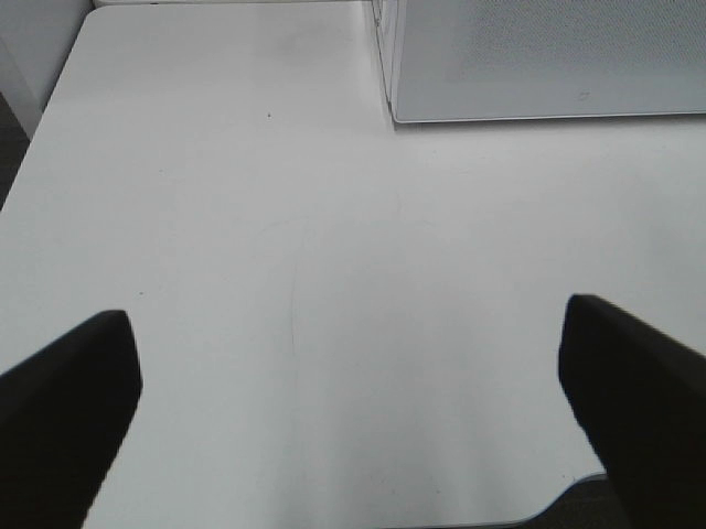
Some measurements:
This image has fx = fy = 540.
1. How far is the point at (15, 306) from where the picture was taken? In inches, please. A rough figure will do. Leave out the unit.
17
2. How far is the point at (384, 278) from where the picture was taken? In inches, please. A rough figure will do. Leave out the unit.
17
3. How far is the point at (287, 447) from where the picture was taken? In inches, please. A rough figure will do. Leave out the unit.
14
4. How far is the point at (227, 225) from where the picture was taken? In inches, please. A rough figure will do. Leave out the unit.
19
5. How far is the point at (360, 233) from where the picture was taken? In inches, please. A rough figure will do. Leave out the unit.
18
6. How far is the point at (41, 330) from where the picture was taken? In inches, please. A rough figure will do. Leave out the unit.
16
